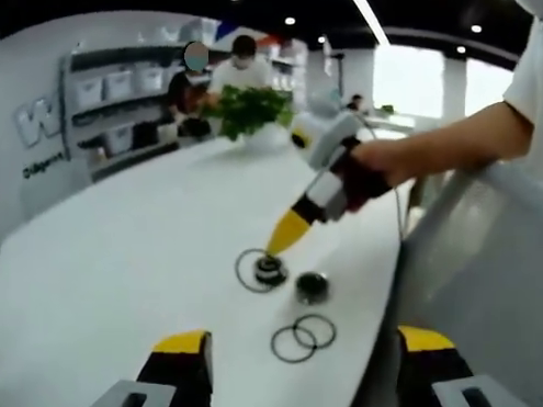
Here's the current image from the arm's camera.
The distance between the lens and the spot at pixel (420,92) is 374.0 centimeters.
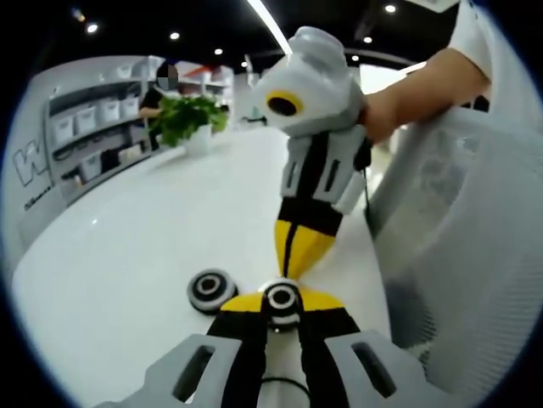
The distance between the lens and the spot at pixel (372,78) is 347.9 centimeters.
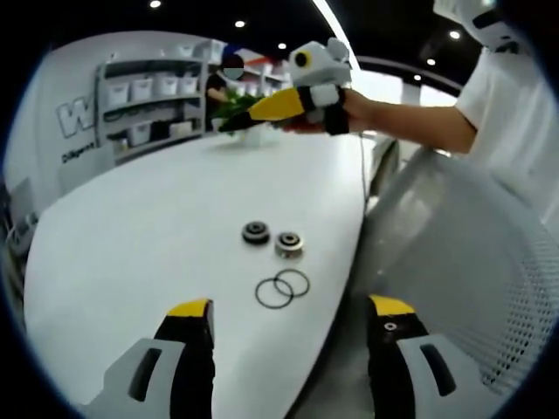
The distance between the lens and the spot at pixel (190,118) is 236.4 centimeters.
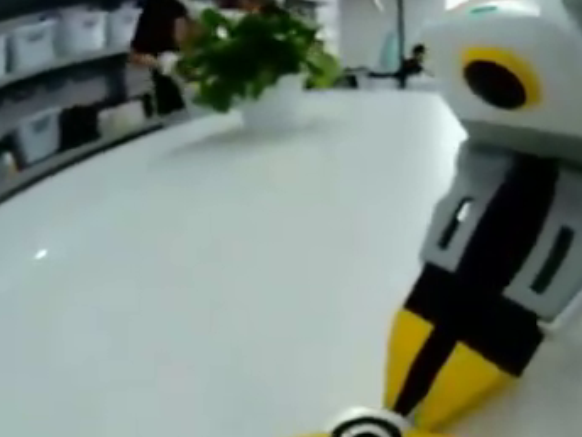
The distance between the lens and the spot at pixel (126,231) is 38.5 centimeters.
